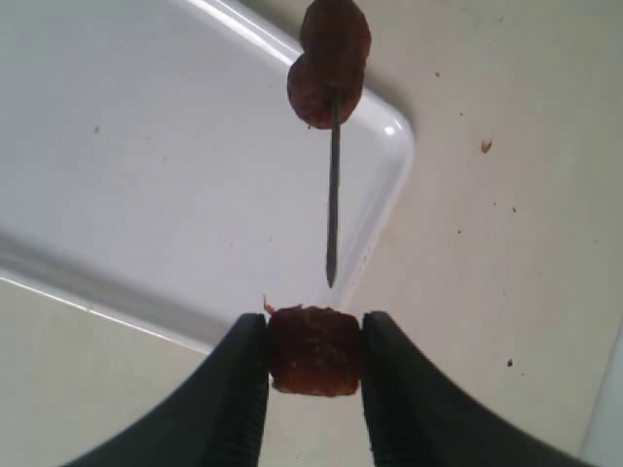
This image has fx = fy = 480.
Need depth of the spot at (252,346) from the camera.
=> About 9.8 centimeters.
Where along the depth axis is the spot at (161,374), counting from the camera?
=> Approximately 28.9 centimeters.
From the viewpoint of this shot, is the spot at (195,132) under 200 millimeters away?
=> No
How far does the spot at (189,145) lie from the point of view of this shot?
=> Depth: 28.6 centimeters.
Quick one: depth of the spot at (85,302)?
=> Roughly 26.8 centimeters from the viewpoint.
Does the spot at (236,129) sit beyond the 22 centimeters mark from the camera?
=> Yes
